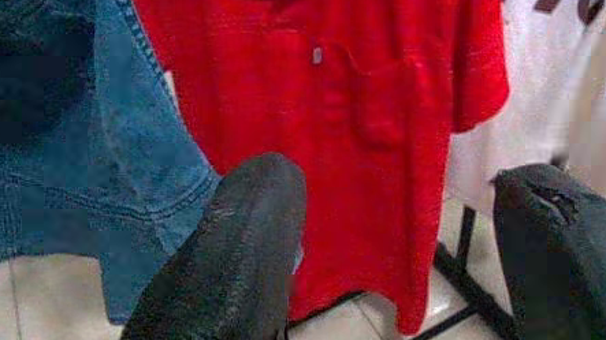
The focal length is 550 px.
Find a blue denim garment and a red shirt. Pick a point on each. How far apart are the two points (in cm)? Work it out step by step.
Blue denim garment: pixel (54, 146), depth ≈ 44.2 cm
Red shirt: pixel (324, 27), depth ≈ 51.8 cm
Offset across the image ≈ 24.1 cm
Depth offset = 51.8 - 44.2 = 7.6 cm
Distance = √(offset across the image² + depth offset²) = √(24.1² + 7.6²) = 25.3 cm
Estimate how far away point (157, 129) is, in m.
0.372
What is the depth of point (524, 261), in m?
0.084
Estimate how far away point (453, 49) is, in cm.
50.2
